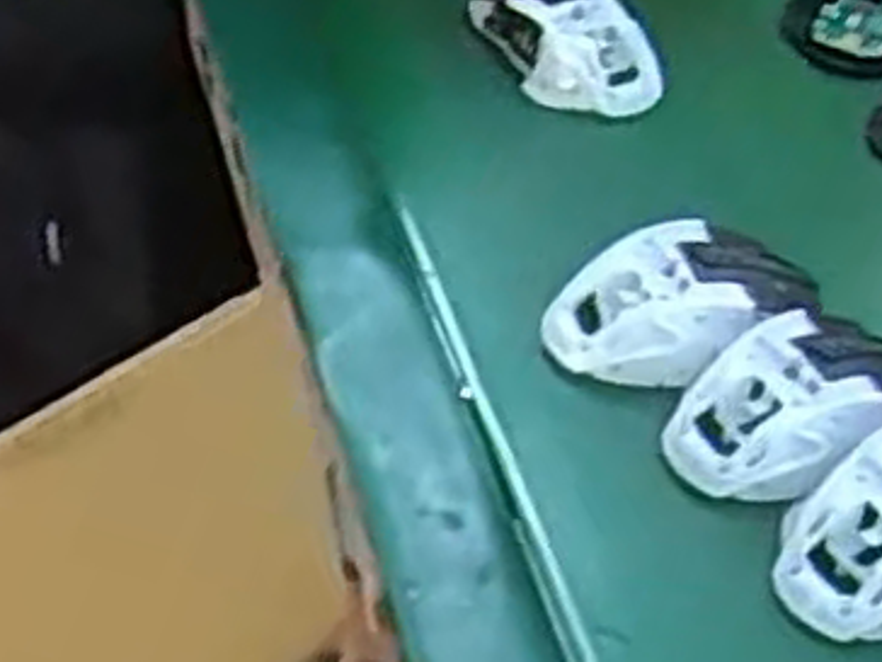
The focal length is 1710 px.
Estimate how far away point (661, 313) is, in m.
0.672
